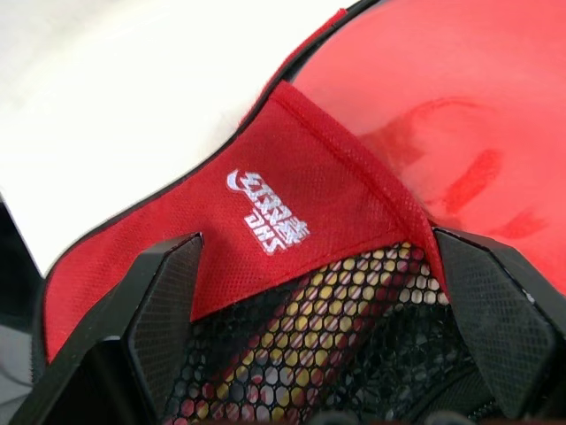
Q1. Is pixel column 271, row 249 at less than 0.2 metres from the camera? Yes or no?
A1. yes

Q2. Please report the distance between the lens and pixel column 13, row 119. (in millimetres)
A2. roughly 184 millimetres

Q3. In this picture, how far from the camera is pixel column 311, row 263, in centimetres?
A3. roughly 10.7 centimetres

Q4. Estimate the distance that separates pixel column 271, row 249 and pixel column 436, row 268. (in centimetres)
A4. roughly 4.9 centimetres

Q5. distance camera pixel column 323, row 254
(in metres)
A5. roughly 0.107 metres

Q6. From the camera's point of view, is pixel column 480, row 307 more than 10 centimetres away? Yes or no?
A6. no

